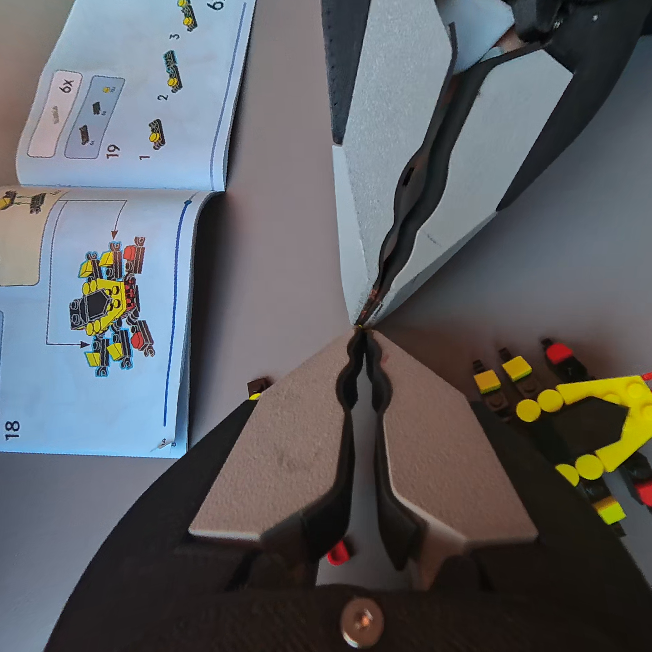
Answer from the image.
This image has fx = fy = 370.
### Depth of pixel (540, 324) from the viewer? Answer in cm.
approx. 15.1 centimeters

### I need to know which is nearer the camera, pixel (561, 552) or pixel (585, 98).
pixel (561, 552)

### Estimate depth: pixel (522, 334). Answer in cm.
approx. 15.1 centimeters

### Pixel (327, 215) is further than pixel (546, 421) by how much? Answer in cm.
approx. 6.9 centimeters

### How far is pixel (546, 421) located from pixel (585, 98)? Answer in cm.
approx. 10.1 centimeters

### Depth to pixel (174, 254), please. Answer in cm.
approx. 16.3 centimeters

